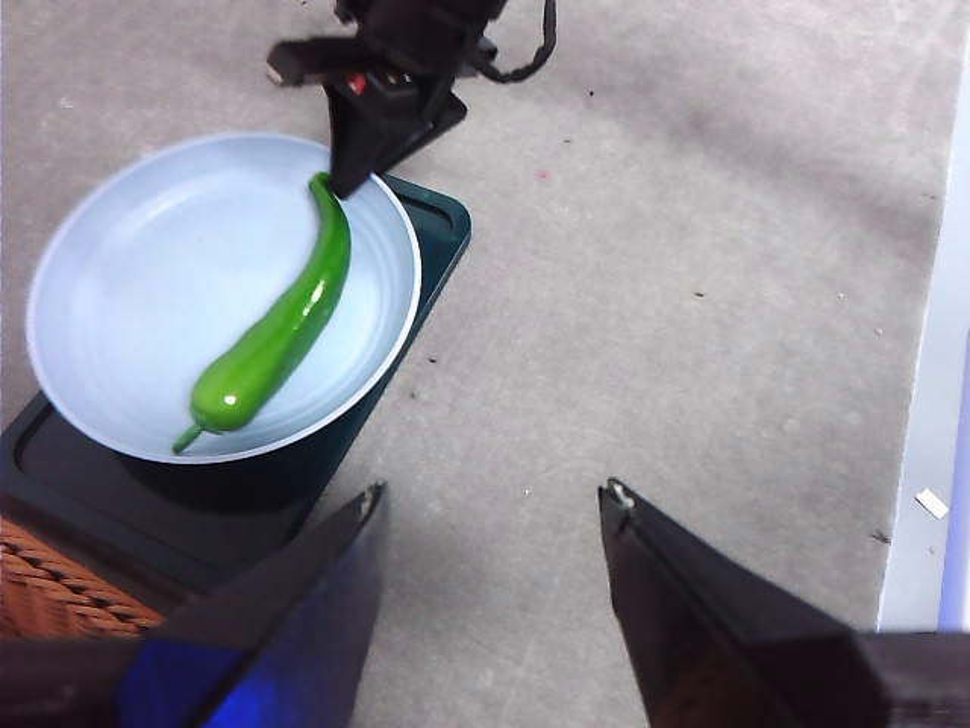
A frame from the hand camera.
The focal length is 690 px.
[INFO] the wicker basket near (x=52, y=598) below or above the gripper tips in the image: below
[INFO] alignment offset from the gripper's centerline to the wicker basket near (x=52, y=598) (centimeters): left: 18 and down: 11
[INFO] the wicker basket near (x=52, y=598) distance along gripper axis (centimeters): 11
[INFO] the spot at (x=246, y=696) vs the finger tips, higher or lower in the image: lower
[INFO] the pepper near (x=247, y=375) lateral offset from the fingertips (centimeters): left: 12
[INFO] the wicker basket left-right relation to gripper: left
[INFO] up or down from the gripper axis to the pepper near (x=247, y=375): down
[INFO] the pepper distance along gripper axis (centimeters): 19
